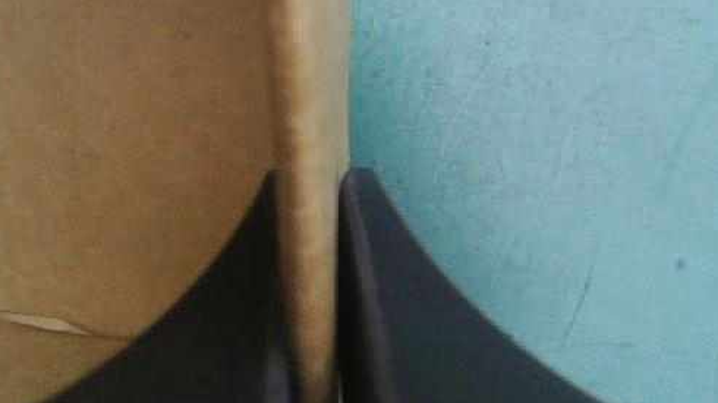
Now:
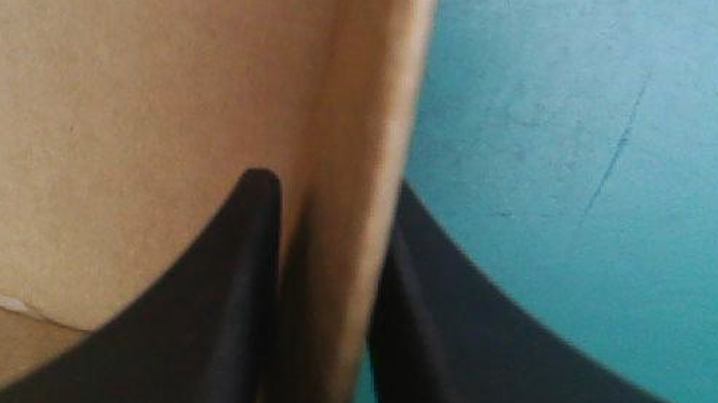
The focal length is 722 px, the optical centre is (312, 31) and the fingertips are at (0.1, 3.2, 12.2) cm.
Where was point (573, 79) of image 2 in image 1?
[551, 239]
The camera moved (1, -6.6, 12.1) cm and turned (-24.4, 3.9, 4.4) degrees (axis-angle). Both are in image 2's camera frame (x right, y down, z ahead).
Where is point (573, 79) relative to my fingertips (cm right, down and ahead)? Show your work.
Match in image 1: (551, 239)
Lens distortion: small
Corrected for the turn = (551, 239) rotated by (24.4, -3.9, -4.4) degrees = (495, -92)
Shift in y = -92 - 79 = -171 px
Pixels from centre = -92 - 31 = -123 px
Depth = (focal length * move down - pixels from centre * move ahead) / shift = (722 * (-6.6) - (-123) * 12.1) / (-171) = (-4765.2 - (-1488.3)) / (-171) = -3276.9 / (-171) = 19.2 cm
Right of the camera = (x - centre x) * depth / focal length = (573 - 312) * 19.2 / 722 = 6.9 cm
Down from the camera = (y - centre y) * depth / focal length = (79 - 31) * 19.2 / 722 = 1.3 cm
From the fingertips = (right, down, depth) - fingertips = (6.9, 1.3, 19.2) - (0.1, 3.2, 12.2) = (6.8, -1.9, 7.0) cm
Would the fingertips close on that exact spot? no
